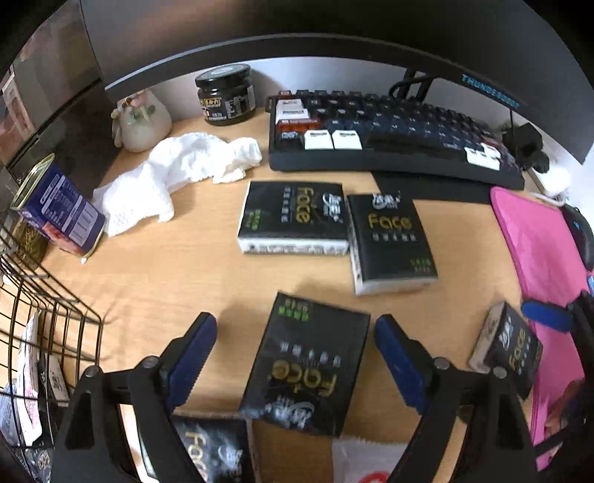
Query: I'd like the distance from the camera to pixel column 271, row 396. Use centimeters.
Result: Approx. 8.3 cm.
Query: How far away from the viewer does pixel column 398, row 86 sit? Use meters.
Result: Approx. 0.174 m.
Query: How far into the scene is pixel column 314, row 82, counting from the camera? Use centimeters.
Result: Approx. 22.8 cm.
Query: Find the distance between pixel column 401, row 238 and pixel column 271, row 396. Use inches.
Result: Approx. 4.2 in.
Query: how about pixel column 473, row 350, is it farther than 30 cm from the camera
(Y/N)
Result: N.
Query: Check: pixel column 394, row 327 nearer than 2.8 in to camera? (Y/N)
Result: N.
